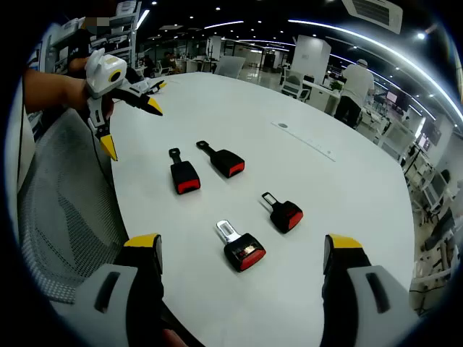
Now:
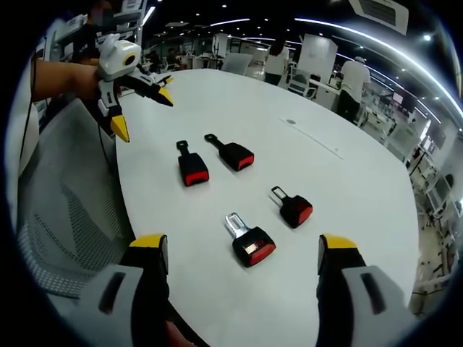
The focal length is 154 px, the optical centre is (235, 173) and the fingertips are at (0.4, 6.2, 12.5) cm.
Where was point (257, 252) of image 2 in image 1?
[248, 257]
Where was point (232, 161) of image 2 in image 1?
[223, 168]
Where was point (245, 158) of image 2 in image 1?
[236, 165]
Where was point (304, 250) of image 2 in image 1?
[296, 254]
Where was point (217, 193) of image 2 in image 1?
[209, 200]
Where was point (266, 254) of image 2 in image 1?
[257, 259]
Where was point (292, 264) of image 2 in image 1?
[284, 268]
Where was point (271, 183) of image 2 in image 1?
[262, 189]
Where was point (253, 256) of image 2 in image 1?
[244, 261]
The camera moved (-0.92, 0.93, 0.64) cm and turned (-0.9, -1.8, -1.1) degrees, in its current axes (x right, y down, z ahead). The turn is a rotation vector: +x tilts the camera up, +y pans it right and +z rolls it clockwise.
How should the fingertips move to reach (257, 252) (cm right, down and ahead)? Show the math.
Match in image 1: (248, 257)
Lens distortion: too large to triangulate
Depth by eye ≈ 19.0 cm
Right of the camera ≈ 3.0 cm
Down from the camera ≈ 10.9 cm
From the fingertips = (right, down, depth) - fingertips = (3.0, 10.9, 19.0) - (0.4, 6.2, 12.5) = (2.6, 4.7, 6.5) cm
Is that point where the fingertips would close? no
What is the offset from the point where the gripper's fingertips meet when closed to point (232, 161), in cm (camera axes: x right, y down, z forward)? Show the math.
Match in image 1: (223, 168)
Lens distortion: small
Without the rotation = (223, 168) rotated by (0.9, 1.8, 1.1) degrees = (228, 165)
Parallax in x = 228 - 232 = -4 px, too small to triangulate
Depth by eye ≈ 32.7 cm
Right of the camera = (x - centre x) × depth / focal length = (232 - 235) × 32.7 / 154 = -0.6 cm
Down from the camera = (y - centre y) × depth / focal length = (161 - 173) × 32.7 / 154 = -2.5 cm
From the fingertips = (right, down, depth) - fingertips = (-0.6, -2.5, 32.7) - (0.4, 6.2, 12.5) = (-1.0, -8.7, 20.2) cm
Is that point where the fingertips would close? no
